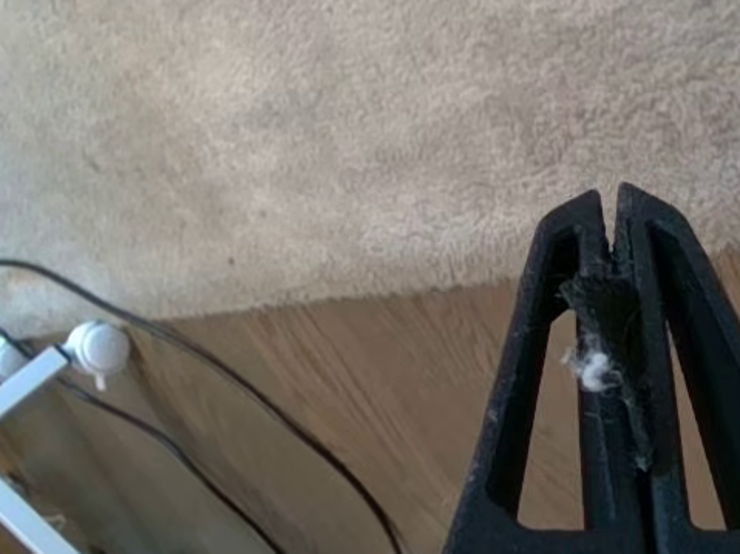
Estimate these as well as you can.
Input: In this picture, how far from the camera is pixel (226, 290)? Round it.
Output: Pixel (226, 290) sits about 73 centimetres away.
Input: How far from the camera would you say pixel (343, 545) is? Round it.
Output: Its depth is about 90 centimetres.
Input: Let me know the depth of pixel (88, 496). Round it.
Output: Approximately 132 centimetres.
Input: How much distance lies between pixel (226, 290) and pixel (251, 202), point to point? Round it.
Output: Looks like 11 centimetres.
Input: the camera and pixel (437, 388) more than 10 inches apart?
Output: Yep
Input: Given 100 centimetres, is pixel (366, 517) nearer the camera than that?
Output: Yep
